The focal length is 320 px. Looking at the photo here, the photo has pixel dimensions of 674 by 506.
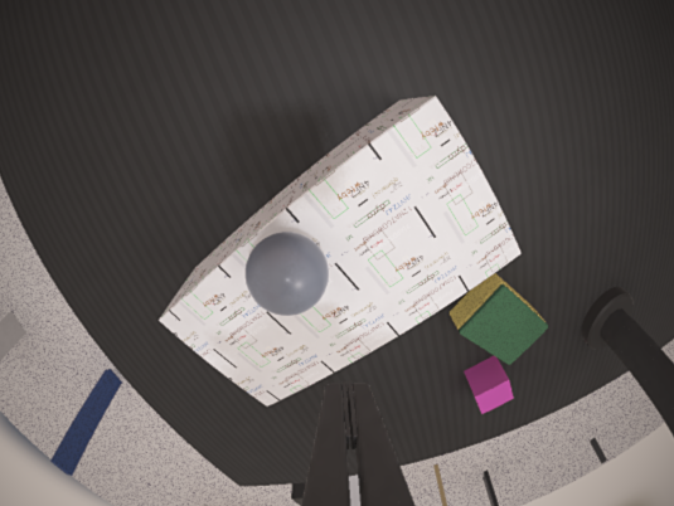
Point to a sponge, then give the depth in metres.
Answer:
(498,319), 0.267 metres

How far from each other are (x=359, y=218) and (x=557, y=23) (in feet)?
0.86

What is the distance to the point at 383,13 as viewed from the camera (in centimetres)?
18.9

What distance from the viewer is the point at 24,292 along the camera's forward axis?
1170 millimetres

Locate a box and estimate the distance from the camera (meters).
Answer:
(376, 243), 0.179 meters

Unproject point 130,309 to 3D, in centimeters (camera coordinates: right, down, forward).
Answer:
(-22.2, 5.9, 29.0)

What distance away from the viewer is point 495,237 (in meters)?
0.18

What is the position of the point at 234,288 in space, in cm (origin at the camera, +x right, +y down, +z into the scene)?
(-6.3, 2.2, 18.8)

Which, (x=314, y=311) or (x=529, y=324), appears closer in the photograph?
(x=314, y=311)

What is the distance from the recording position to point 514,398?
1.235 ft

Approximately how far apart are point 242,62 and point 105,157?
14.8 cm

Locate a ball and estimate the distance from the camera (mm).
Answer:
(286, 273), 139 mm

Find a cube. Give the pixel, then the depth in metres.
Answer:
[489, 384], 0.305 metres

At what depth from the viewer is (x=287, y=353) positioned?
0.21 m

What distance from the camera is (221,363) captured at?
21.5 centimetres

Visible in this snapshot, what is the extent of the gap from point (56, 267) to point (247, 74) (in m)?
0.30

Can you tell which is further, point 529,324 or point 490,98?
point 529,324

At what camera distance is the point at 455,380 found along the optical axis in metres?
0.35

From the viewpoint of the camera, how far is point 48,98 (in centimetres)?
18.9

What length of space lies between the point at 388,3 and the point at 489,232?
0.18m
